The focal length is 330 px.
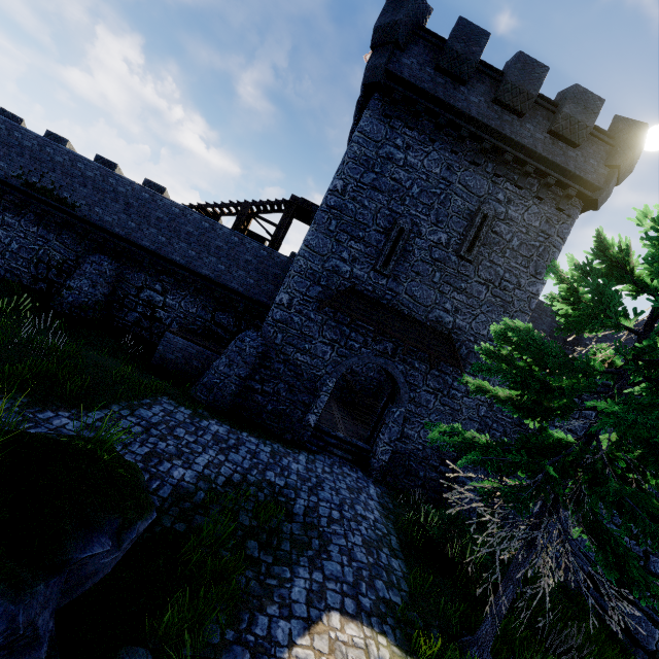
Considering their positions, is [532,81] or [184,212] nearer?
[532,81]

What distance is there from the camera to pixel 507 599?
5.77 metres

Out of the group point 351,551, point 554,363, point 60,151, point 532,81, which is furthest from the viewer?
point 60,151

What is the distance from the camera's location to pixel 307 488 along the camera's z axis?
9484 mm

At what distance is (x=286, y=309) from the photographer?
13008mm

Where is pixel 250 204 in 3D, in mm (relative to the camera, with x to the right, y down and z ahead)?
(-4004, -6360, 16750)

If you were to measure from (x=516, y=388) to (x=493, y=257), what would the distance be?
29.8 feet

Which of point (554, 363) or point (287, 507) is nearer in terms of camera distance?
point (554, 363)

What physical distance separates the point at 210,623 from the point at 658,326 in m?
7.89

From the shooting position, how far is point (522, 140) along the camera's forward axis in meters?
12.9

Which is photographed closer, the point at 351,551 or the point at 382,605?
the point at 382,605

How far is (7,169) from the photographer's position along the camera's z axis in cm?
1494

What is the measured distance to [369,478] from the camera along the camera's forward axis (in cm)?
1274

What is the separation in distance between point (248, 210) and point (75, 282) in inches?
336

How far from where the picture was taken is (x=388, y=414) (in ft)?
46.3

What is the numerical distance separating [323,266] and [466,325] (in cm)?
636

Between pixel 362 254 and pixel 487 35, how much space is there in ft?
29.8

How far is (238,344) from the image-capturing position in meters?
12.7

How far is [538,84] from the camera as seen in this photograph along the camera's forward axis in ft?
40.5

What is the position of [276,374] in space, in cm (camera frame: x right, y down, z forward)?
(-208, 175, 1290)

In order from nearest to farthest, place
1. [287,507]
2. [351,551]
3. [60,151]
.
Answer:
1. [351,551]
2. [287,507]
3. [60,151]

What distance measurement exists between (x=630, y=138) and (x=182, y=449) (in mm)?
19255

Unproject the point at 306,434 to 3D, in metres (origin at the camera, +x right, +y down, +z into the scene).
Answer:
(-0.92, 4.14, 13.05)
